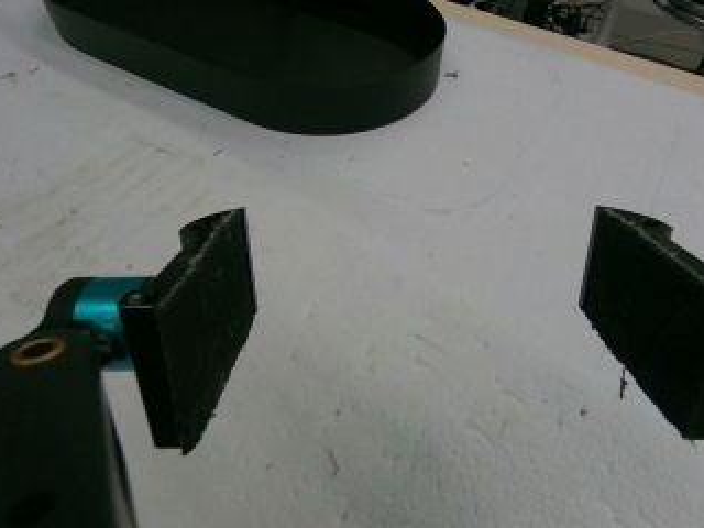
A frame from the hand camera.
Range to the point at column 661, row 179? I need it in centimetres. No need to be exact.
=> It's 24cm away.
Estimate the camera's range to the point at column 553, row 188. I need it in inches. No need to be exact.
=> It's 9in away.
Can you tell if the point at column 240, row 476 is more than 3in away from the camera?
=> Yes.
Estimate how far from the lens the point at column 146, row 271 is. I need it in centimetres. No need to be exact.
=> Estimated at 21cm.
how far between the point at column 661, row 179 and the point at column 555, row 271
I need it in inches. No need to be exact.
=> My estimate is 4in.
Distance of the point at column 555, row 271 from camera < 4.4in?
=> No.
